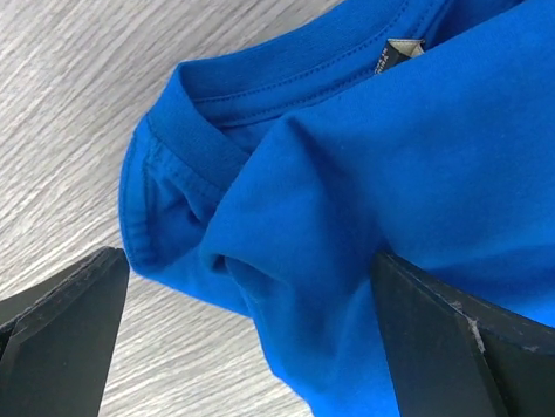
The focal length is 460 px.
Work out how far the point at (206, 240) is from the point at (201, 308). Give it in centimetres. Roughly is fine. 6 centimetres
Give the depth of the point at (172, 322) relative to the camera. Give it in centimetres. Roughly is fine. 20 centimetres
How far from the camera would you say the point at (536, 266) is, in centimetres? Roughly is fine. 14 centimetres
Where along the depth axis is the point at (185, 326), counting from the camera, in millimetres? 197 millimetres
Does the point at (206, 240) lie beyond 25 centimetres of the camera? Nope
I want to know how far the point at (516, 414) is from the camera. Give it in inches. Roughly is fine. 3 inches
